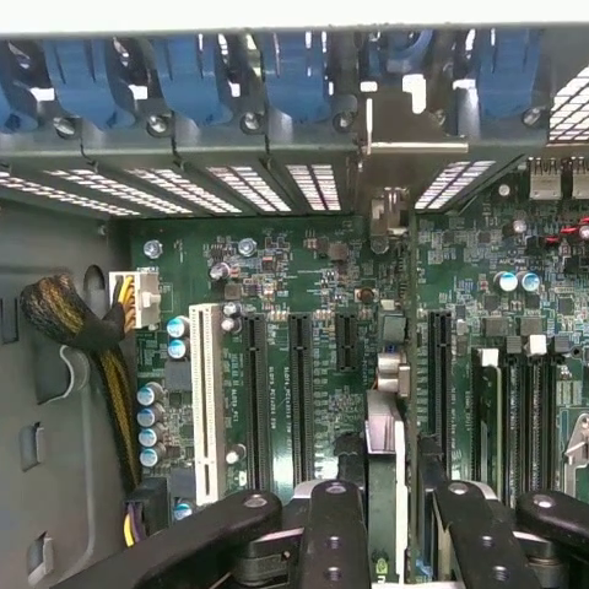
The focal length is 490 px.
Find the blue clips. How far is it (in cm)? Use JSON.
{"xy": [216, 74], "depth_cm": 9.1}
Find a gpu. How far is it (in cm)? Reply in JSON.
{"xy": [385, 453], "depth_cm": 13.2}
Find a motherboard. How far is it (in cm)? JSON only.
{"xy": [560, 307], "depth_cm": 21.4}
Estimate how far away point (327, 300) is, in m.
0.214
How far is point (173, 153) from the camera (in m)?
0.106
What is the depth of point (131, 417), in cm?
20.9
